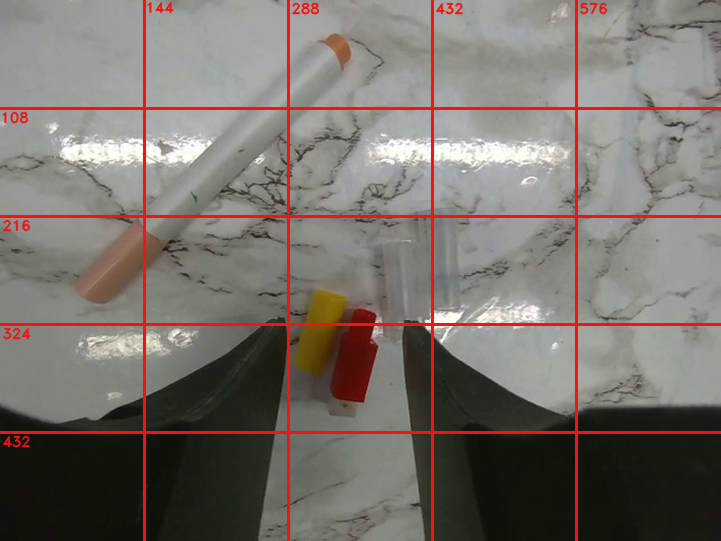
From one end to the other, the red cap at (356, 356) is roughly 0.04 metres.
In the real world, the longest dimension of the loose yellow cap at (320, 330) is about 0.03 metres.
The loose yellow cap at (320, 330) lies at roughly 0.17 metres from the camera.
